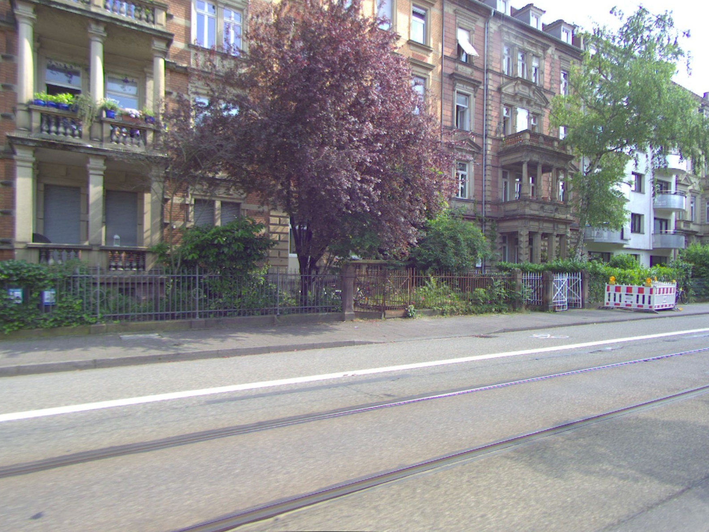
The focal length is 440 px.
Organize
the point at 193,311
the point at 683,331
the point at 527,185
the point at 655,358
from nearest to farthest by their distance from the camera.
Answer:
the point at 655,358
the point at 193,311
the point at 683,331
the point at 527,185

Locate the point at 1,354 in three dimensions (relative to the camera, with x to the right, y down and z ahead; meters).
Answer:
(-5.69, 1.38, 6.73)

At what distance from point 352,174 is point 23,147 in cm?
917

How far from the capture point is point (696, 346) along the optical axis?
9.46 meters

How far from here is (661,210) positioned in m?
36.2

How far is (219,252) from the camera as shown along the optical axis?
33.7 ft

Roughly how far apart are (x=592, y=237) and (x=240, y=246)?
2761 centimetres

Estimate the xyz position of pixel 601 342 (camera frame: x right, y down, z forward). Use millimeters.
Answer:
(5297, 1586, 9664)

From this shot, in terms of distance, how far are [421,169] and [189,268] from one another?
20.8ft

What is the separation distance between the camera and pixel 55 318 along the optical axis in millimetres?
8589

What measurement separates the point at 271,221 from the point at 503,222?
13468 mm

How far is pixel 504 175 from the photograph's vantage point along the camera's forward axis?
25822mm

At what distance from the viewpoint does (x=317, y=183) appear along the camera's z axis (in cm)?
949

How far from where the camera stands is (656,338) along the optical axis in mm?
10466

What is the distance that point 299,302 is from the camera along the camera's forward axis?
1335 centimetres

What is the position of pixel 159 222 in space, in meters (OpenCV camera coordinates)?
(-6.14, -1.30, 13.39)

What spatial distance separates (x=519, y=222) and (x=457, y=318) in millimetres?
12303

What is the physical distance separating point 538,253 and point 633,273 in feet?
19.6

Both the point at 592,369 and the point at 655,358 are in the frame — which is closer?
the point at 592,369

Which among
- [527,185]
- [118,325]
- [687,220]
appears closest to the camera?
[118,325]

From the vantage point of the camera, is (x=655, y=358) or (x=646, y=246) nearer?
(x=655, y=358)

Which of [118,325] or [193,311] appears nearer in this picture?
[118,325]

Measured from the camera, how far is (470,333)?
11.2m
